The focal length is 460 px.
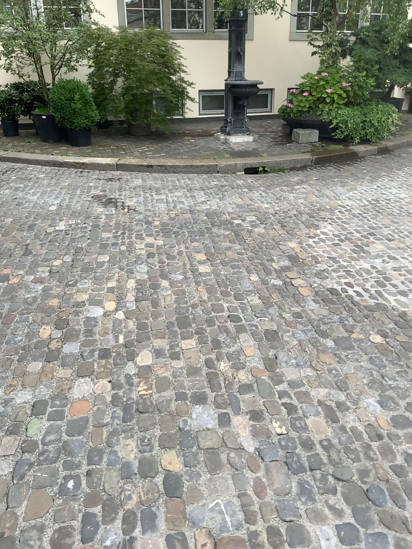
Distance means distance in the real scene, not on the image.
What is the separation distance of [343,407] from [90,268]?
2.21m

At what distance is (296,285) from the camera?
340 centimetres

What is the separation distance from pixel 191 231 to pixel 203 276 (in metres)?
1.00

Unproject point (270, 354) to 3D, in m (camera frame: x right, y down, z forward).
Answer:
(0.37, 0.49, 2.62)

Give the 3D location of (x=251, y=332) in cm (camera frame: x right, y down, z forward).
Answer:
(29, 40, 283)

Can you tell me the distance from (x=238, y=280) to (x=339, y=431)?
5.18 feet

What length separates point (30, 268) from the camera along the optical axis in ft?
11.7

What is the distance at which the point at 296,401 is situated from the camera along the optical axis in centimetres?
225

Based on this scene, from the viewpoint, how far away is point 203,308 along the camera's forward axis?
309cm

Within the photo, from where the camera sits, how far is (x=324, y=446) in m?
1.99

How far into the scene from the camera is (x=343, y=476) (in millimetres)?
1848

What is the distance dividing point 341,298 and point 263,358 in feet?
3.06

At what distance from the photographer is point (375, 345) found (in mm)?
2678

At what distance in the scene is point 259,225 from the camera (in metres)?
4.63

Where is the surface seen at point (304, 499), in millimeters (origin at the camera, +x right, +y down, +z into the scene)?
(381, 885, 1747)

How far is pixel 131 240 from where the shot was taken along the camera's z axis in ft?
13.7
